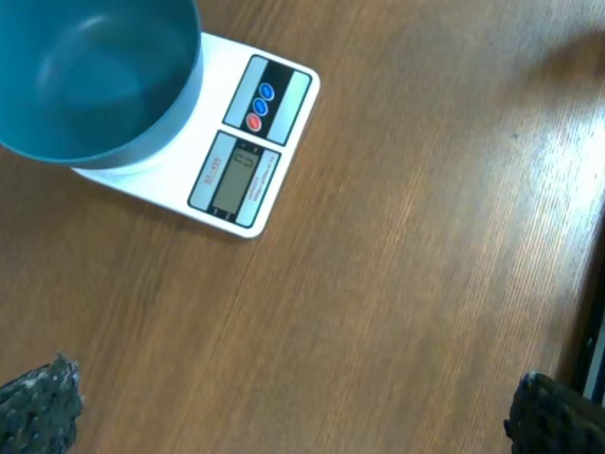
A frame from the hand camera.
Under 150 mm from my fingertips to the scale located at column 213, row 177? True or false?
False.
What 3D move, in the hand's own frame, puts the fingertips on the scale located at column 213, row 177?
72 mm left, then 55 mm down, then 283 mm forward.
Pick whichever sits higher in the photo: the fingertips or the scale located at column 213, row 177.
The scale located at column 213, row 177.
